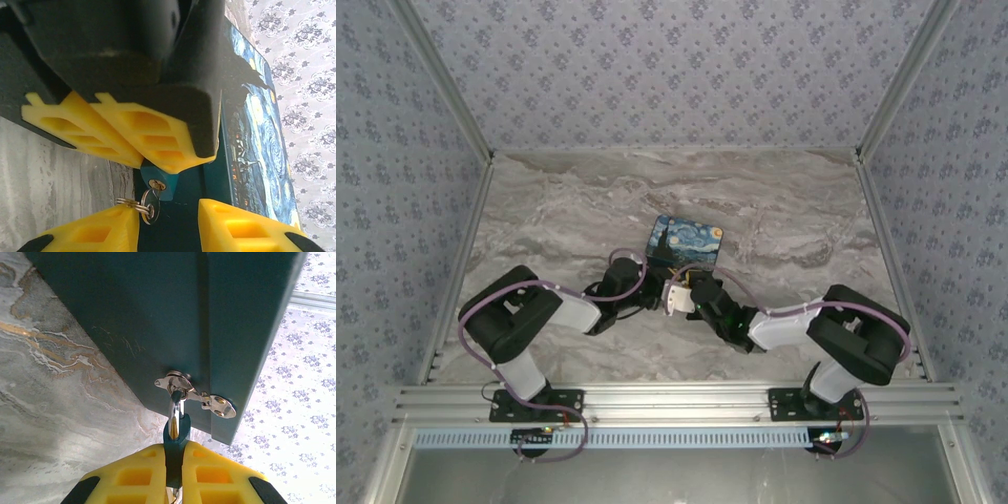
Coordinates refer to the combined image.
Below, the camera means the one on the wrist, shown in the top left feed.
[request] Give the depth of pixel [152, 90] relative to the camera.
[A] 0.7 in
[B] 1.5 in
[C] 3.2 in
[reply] B
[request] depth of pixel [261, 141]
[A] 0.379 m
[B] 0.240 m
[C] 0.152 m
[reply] C
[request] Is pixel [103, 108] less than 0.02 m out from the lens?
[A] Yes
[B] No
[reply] B
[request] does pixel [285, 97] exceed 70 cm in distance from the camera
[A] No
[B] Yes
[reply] A
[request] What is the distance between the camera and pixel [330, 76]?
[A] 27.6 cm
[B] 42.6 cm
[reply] B
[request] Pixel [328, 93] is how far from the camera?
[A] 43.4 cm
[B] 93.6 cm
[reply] A
